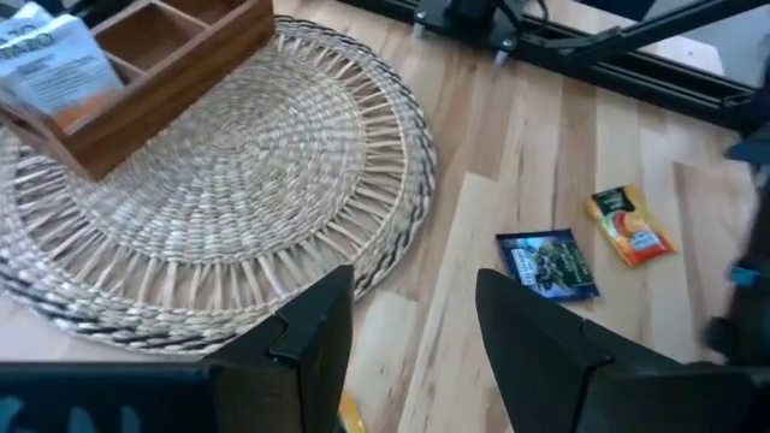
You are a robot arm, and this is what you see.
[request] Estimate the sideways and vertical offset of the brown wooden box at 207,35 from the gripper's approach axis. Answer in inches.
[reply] 6.8 in left, then 3.7 in up
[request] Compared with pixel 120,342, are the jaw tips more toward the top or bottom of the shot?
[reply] top
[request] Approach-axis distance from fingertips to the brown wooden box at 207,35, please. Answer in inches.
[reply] 11.3 in
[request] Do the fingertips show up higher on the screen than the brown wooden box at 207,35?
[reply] no
